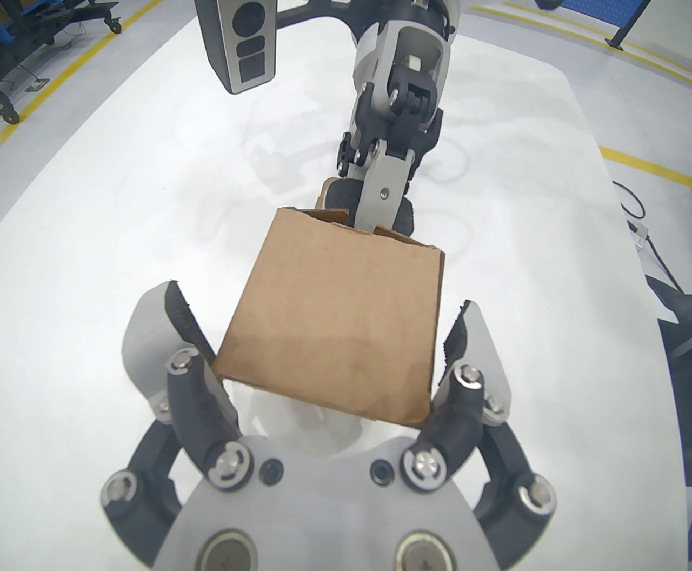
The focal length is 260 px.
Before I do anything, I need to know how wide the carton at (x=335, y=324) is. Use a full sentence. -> To grasp the carton at (x=335, y=324), the gripper must open about 8.3cm.
